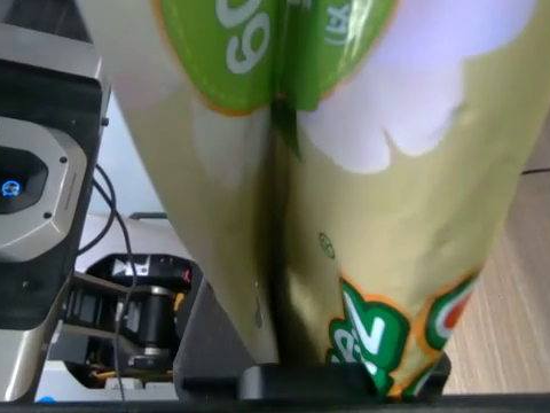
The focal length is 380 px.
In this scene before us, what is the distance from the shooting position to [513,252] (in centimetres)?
45.5

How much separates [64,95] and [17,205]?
129 mm

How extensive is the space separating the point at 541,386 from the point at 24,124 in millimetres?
559

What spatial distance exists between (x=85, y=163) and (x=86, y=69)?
0.109 m

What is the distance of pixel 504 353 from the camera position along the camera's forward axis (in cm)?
39.8

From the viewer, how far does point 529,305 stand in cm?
42.6

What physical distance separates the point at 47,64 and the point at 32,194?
0.150m

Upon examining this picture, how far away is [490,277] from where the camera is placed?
0.437 metres

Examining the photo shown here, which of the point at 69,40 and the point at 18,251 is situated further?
the point at 69,40

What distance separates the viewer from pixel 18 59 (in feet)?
1.206

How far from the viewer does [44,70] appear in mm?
367

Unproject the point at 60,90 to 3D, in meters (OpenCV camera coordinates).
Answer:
(-0.219, -0.119, 0.367)

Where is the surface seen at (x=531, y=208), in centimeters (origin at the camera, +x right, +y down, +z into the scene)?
(31.8, 0.2, 48.7)

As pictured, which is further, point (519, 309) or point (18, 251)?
point (519, 309)

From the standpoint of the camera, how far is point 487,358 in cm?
39.4

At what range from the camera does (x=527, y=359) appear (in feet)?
1.304
